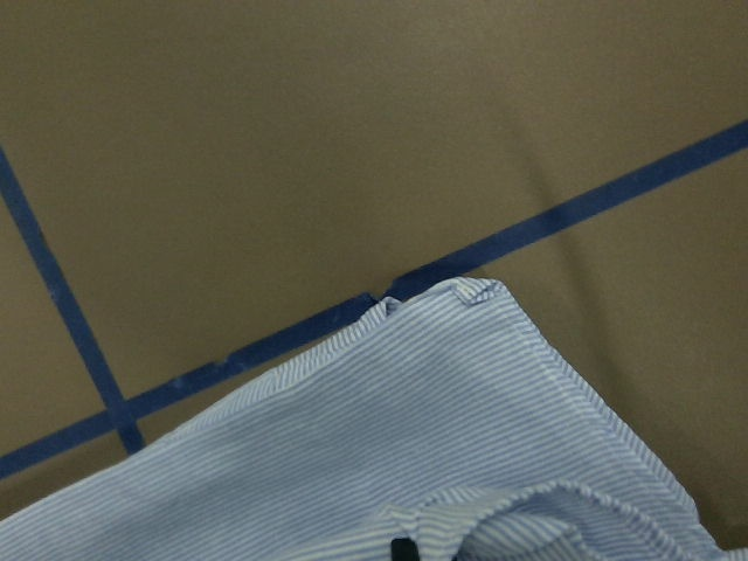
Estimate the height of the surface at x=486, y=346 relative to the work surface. 0.016 m.
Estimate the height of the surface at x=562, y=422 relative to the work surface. 0.017 m.
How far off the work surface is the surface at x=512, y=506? 0.037 m.
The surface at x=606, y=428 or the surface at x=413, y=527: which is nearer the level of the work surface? The surface at x=606, y=428.
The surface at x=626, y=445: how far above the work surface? 0.016 m.
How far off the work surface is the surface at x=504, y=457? 0.016 m.
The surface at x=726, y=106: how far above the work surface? 0.000 m.
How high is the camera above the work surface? 0.221 m.
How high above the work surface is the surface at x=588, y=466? 0.018 m.
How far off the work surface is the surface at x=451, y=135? 0.000 m.
